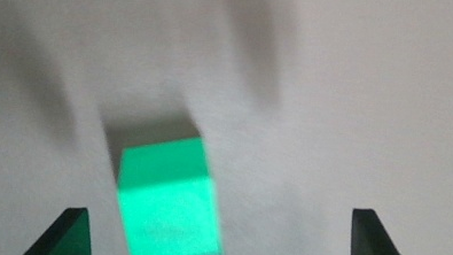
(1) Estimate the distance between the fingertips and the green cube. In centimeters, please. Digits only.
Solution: 3.2
